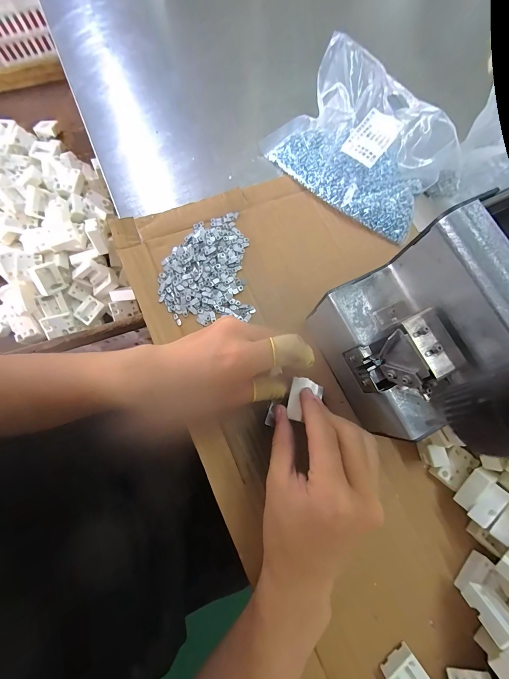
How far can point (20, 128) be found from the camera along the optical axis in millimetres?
463

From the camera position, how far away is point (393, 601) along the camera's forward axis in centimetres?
24.4

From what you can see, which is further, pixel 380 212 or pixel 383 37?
pixel 383 37

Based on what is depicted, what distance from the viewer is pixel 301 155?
0.333 m

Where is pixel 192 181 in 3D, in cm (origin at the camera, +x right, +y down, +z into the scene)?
(-7.3, -18.8, 33.2)

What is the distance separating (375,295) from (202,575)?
0.453m

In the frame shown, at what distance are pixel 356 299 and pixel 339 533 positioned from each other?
6.23 inches

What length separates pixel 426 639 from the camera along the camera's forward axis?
23.7 cm

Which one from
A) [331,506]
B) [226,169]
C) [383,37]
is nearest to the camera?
[331,506]

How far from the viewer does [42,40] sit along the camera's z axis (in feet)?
2.169

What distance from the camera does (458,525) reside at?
0.852ft

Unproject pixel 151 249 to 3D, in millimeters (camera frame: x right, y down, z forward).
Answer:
(-110, -97, 300)

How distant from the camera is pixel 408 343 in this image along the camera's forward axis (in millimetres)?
192

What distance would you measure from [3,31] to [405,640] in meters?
1.241

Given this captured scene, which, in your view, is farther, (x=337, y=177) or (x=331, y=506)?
(x=337, y=177)

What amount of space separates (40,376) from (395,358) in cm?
28.8

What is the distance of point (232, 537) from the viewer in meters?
0.243

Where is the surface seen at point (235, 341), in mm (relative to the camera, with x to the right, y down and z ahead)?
(-14, 1, 197)

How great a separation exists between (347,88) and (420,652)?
1.807 feet

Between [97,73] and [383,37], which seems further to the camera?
[383,37]

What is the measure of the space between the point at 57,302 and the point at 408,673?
1.748 feet

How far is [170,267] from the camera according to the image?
28.9 centimetres

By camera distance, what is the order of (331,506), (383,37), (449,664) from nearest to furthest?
(331,506), (449,664), (383,37)
